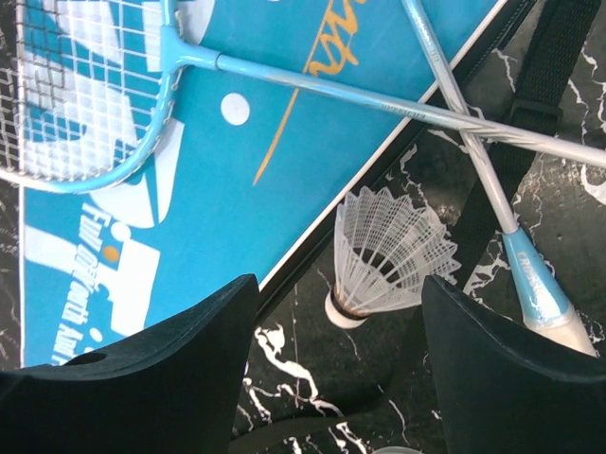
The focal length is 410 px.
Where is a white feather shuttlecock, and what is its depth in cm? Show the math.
Location: (394, 248)
Edges: (389, 310), (403, 195)
Size in pixels = sqrt((403 - 389)^2 + (310 - 195)^2) = 116 px
Physical size ≈ 6.1 cm
Depth = focal length * physical size / size in pixels = 410 * 6.1 / 116 = 21.6 cm
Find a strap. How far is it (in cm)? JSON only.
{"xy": [533, 118], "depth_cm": 18.0}
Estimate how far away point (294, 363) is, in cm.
28.2
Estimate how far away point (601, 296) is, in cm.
20.8
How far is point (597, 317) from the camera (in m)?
0.213
